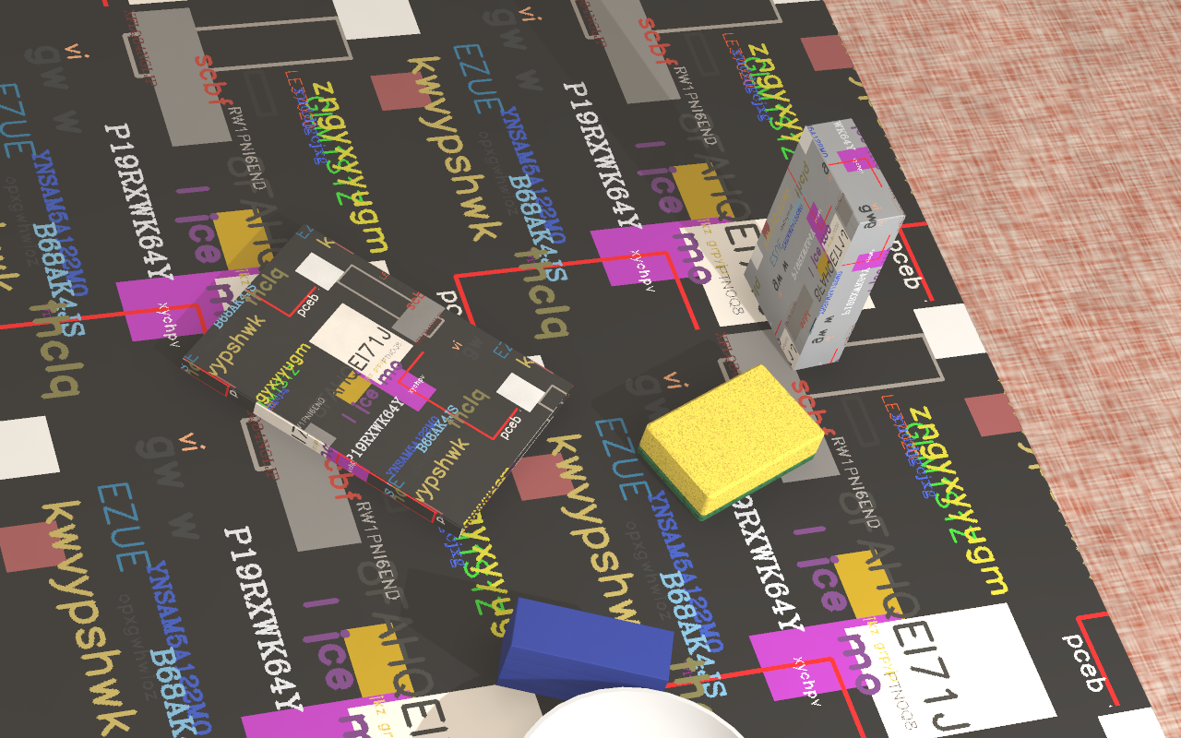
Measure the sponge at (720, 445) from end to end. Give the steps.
Physical size ~ 11.4 cm
Edges: (662, 479), (797, 403)
Apparent size = sqrt((797 - 662)**2 + (479 - 403)**2) = 155 px
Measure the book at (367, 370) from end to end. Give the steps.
Physical size ~ 22.6 cm
Edges: (241, 293), (517, 462)
Apparent size = sqrt((517 - 241)**2 + (462 - 293)**2) = 324 px
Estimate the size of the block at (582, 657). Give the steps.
Physical size ~ 10.9 cm
Edges: (503, 640), (668, 676)
Apparent size = sqrt((668 - 503)**2 + (676 - 640)**2) = 169 px
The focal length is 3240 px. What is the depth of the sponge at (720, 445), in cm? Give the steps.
Distance from the camera = focal length * physical size / apparent size = 3240 * 11.4 / 155 = 238.3 cm
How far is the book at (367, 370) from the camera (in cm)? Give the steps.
Distance from the camera = focal length * physical size / apparent size = 3240 * 22.6 / 324 = 226.0 cm
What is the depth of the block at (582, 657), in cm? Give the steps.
Distance from the camera = focal length * physical size / apparent size = 3240 * 10.9 / 169 = 209.0 cm
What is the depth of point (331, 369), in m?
2.22
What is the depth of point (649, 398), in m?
2.28
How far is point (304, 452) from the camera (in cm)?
218.6
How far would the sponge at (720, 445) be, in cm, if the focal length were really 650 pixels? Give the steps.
Distance from the camera = focal length * physical size / apparent size = 650 * 11.4 / 155 = 47.8 cm
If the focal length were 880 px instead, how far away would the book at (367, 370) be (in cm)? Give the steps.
Distance from the camera = focal length * physical size / apparent size = 880 * 22.6 / 324 = 61.4 cm
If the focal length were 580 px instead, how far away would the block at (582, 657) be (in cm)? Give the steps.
Distance from the camera = focal length * physical size / apparent size = 580 * 10.9 / 169 = 37.4 cm
